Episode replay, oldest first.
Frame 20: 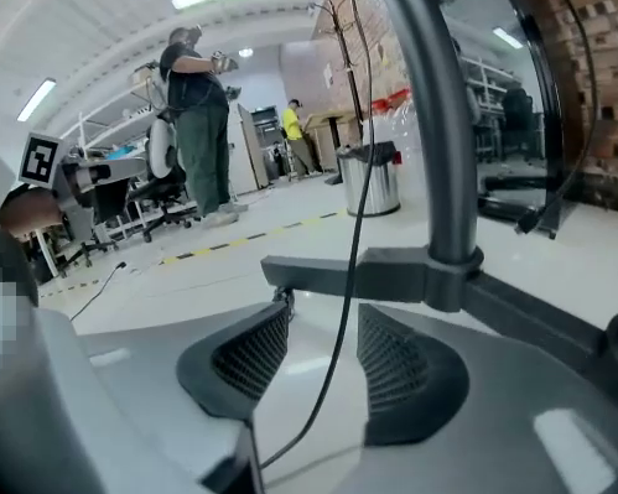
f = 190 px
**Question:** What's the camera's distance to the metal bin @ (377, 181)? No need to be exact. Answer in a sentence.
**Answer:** The metal bin @ (377, 181) sits about 63 centimeters away.

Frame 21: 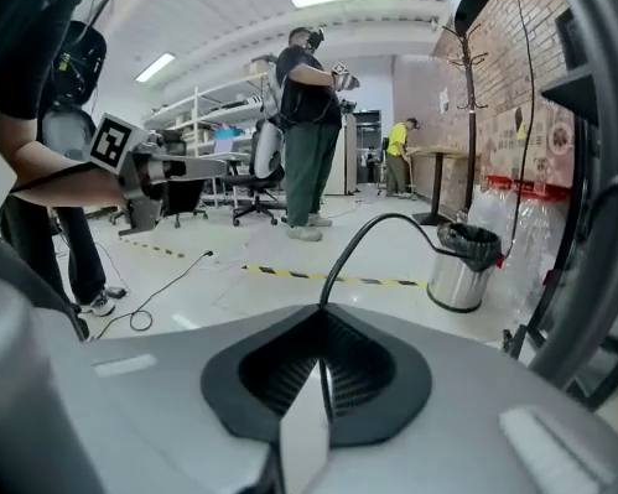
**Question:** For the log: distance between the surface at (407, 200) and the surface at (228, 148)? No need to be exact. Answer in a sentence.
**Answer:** The distance is about 293 centimeters.

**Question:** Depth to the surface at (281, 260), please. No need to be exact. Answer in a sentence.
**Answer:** I'd say 109 centimeters.

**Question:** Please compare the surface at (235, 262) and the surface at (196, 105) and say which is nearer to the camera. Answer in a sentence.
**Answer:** The surface at (235, 262) sits closer.

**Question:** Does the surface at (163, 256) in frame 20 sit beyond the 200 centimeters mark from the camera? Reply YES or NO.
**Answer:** NO

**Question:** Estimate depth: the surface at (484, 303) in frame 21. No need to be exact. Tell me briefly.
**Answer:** Close to 58 centimeters.

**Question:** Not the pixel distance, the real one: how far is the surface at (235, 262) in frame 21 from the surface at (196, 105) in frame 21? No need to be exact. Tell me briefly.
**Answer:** Around 275 centimeters.

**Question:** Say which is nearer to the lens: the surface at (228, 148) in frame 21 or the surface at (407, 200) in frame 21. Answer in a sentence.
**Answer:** I'd say the surface at (228, 148) in frame 21.

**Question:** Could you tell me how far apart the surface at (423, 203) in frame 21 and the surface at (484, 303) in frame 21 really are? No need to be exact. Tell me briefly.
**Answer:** ~247 centimeters

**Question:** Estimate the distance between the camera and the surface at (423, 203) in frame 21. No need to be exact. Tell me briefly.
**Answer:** 258 centimeters.

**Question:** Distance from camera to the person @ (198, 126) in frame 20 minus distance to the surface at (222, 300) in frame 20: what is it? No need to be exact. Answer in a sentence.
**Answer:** It's 48 centimeters farther away.

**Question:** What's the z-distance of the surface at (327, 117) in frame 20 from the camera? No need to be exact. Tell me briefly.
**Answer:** Somewhere near 151 centimeters.

